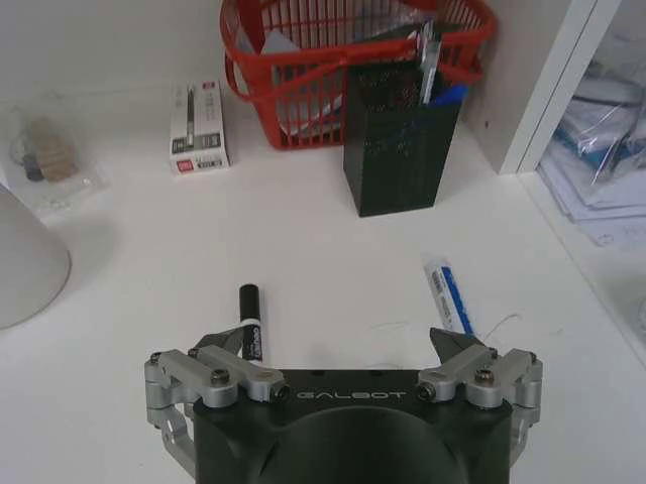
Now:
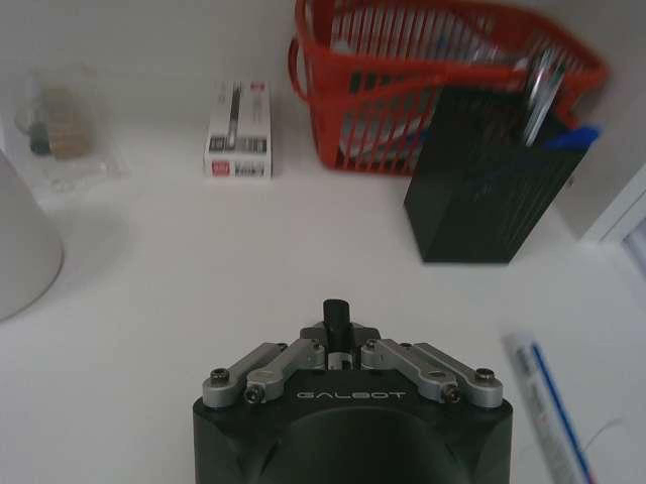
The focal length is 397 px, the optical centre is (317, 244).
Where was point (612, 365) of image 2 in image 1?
[514, 273]
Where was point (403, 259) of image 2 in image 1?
[342, 216]
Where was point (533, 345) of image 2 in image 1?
[443, 266]
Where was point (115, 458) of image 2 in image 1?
[134, 394]
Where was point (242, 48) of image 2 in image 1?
[191, 51]
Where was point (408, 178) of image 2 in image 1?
[342, 147]
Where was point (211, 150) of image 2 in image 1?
[174, 151]
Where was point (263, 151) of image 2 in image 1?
[218, 144]
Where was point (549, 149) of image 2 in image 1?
[429, 109]
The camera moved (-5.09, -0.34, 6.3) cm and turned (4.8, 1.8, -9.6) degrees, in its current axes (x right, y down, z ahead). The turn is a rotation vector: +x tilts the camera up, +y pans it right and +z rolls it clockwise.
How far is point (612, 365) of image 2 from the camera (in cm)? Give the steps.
In image 1: (514, 273)
Lens distortion: small
Without the rotation = (514, 273) rotated by (-4.8, -1.8, 9.6) degrees = (491, 337)
Parallax in x = 491 - 612 = -121 px
Pixels from centre = 491 - 317 = 174 px
Depth = (focal length · move right - pixels from centre · move ahead) / parallax = (397 · (-5.09) - 174 · 6.3) / (-121) = (-2020.73 - 1096.2) / (-121) = -3116.93 / (-121) = 25.8 cm
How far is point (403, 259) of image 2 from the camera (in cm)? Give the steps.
In image 1: (342, 216)
Lens distortion: small
Without the rotation = (342, 216) rotated by (-4.8, -1.8, 9.6) degrees = (331, 253)
Parallax in x = 331 - 403 = -72 px
Pixels from centre = 331 - 317 = 14 px
Depth = (focal length · move right - pixels from centre · move ahead) / parallax = (397 · (-5.09) - 14 · 6.3) / (-72) = (-2020.73 - 88.2) / (-72) = -2108.93 / (-72) = 29.3 cm
